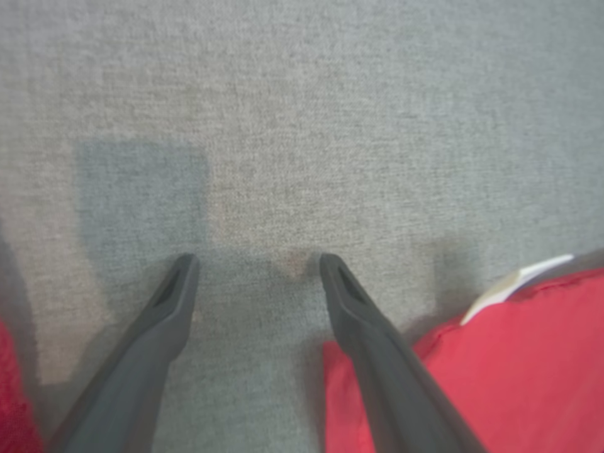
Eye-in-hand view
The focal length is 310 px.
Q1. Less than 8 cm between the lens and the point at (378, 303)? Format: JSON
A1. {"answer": false}

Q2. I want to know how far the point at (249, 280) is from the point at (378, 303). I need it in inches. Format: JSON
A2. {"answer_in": 1.9}

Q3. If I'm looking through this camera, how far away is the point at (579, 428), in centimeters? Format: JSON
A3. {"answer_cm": 15.7}

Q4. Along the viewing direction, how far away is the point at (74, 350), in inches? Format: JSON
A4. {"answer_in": 3.0}

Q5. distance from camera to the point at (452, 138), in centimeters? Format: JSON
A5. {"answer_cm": 12.9}

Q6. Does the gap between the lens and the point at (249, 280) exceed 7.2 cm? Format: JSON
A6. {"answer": true}

